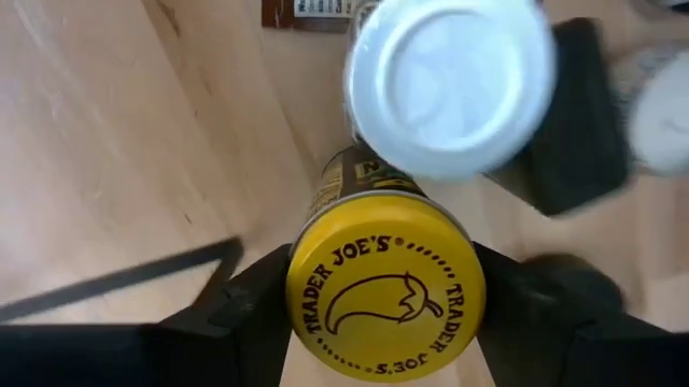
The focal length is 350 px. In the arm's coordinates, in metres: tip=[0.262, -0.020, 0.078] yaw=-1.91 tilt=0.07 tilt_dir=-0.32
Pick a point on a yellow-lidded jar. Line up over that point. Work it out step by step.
Yellow-lidded jar: pixel (384, 298)
Going straight down, the gripper lands at: (379, 257)
Gap right in the image ≈ -0.001 m
Gap up in the image ≈ 0.006 m (as if seen from straight overhead; perspective puts the point's pixel below the landing spot)
Image right, in the arm's axes = (cos(yaw), sin(yaw)) = (cos(-1.91), sin(-1.91)) = (-0.333, -0.943)
Image up, in the arm's axes = (-sin(yaw), cos(yaw)) = (0.943, -0.333)
Move = gap right × image right + gap up × image up = -0.001 × (-0.333, -0.943) + 0.006 × (0.943, -0.333) = (0.006, -0.001) m
New position = tip + move = (0.262, -0.020) + (0.006, -0.001) = (0.268, -0.021) m
Distance to move = √(0.006² + (-0.001)²) = 0.006 m
Lined up before moving (within 0.02 m)? 0.006 < 0.02, so yes
